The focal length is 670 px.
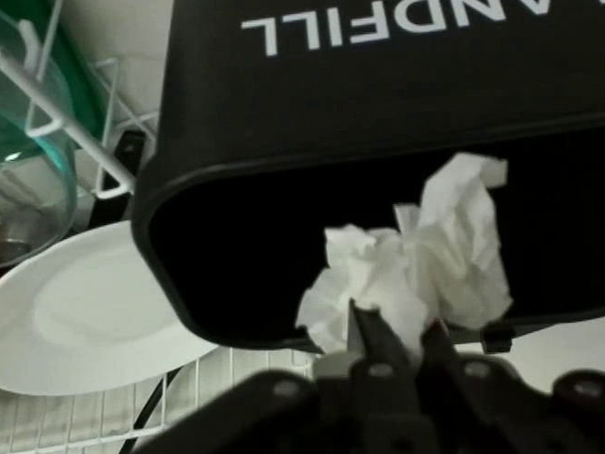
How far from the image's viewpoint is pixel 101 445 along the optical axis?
57.3 cm

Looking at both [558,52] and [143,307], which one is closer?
[558,52]

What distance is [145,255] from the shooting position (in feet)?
0.688

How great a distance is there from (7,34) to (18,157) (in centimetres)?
12.3

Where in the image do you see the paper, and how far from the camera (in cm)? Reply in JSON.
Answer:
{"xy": [408, 278], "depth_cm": 16.2}

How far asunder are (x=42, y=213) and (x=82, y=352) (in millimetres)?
144

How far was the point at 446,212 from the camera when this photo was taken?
165mm

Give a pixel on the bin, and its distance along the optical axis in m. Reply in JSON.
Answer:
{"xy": [442, 87], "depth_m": 0.188}

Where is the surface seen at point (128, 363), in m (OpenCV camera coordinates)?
(-0.140, 0.110, 0.531)

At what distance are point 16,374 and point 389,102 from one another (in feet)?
1.319

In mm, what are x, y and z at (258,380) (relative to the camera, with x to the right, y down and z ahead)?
(-8, 28, 120)

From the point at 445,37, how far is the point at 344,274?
7.9 cm

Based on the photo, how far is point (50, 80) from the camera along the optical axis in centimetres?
27.9

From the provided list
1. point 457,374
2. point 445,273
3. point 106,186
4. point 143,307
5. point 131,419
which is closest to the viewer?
point 457,374

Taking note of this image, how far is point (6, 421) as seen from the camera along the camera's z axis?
2.009 ft

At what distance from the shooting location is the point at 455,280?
16.5 centimetres

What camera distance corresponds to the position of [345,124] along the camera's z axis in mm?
182

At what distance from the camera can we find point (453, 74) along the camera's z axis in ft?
0.627

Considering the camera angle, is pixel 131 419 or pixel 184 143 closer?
pixel 184 143
